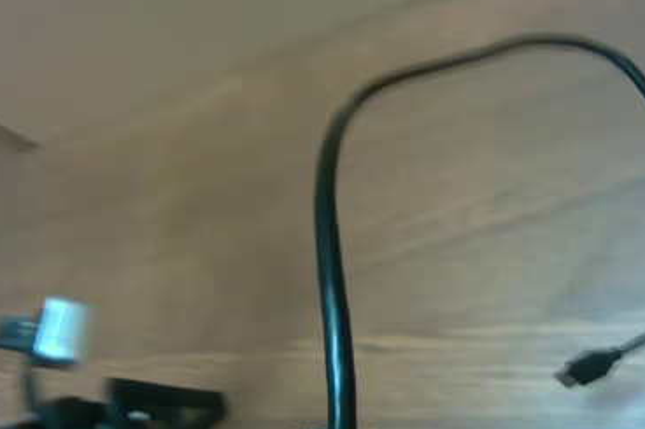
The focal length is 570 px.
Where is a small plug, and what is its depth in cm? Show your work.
Position in the image: (593, 363)
Endpoints: (559, 381), (619, 351)
Size in the image = √((619 − 559)² + (381 − 351)²) = 67 px
Actual size ≈ 4.9 cm
Depth = focal length × actual size / size in the image = 570 × 4.9 / 67 = 41.7 cm
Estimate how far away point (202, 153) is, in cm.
73.8
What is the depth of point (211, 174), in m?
0.715
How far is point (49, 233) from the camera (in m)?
0.863
